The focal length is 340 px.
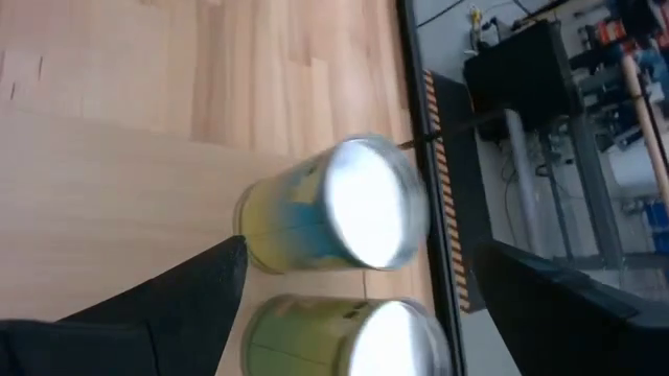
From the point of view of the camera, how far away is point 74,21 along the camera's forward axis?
226 millimetres

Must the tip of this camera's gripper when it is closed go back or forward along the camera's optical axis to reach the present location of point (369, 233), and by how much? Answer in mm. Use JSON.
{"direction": "forward", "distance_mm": 50}

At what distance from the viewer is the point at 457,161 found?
214.5 centimetres

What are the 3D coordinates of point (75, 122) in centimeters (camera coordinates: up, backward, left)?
(3.6, -17.9, 13.7)

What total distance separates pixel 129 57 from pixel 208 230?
0.472 ft

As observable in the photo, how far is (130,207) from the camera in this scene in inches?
7.29

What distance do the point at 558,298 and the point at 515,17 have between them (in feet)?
12.17

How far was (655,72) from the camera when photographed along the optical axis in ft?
6.62

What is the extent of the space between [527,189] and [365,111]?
8.413 feet

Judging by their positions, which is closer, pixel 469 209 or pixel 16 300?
pixel 16 300

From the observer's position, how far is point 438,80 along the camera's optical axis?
2206mm

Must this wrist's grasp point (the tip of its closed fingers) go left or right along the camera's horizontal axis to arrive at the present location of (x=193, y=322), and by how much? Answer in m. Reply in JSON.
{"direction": "left", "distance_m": 0.040}

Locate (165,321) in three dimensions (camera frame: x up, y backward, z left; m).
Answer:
(-0.024, -0.063, 0.031)

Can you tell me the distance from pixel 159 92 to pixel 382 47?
29.6 centimetres

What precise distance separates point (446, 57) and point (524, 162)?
98.3cm

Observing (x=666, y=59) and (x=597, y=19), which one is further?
(x=597, y=19)

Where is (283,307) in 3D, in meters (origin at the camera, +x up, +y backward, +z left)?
(-0.068, -0.198, 0.028)

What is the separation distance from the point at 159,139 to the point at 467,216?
211.3 centimetres

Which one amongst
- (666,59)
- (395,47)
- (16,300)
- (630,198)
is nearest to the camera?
(16,300)

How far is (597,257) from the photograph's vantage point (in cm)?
231.6

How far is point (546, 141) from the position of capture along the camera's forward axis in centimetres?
255.0

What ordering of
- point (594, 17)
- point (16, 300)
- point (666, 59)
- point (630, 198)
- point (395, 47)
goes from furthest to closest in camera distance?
point (594, 17)
point (630, 198)
point (666, 59)
point (395, 47)
point (16, 300)

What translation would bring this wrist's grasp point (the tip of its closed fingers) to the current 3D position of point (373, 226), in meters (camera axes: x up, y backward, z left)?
(0.002, -0.052, -0.009)

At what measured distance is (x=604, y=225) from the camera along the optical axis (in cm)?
228.8

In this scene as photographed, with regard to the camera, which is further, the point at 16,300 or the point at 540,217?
the point at 540,217

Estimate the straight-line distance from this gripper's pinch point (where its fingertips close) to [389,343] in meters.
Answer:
0.07

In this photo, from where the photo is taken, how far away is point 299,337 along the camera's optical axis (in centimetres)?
16.8
